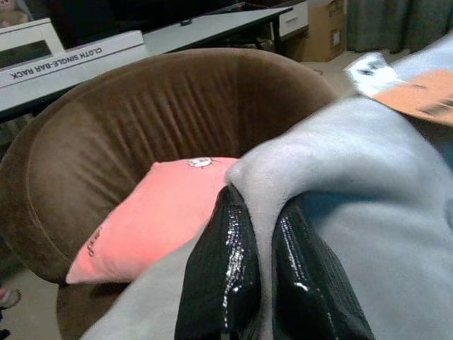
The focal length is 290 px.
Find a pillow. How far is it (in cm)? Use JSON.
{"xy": [168, 207], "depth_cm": 58.1}
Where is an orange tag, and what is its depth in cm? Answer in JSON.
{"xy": [425, 97], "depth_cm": 17.8}
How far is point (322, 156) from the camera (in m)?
0.091
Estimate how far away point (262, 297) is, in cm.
6.8
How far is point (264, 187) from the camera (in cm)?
7.6
